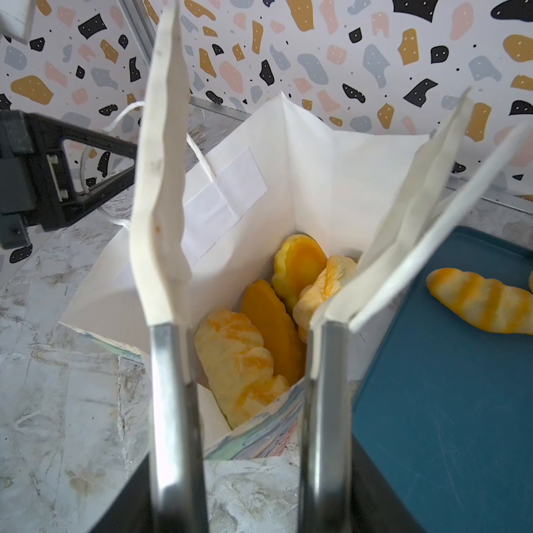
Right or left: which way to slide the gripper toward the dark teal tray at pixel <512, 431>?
Right
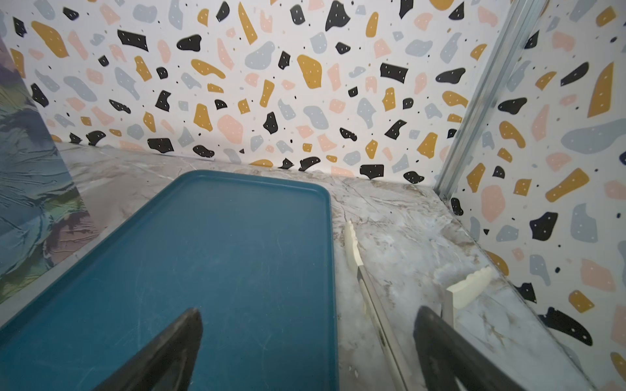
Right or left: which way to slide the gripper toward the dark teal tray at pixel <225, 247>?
Left
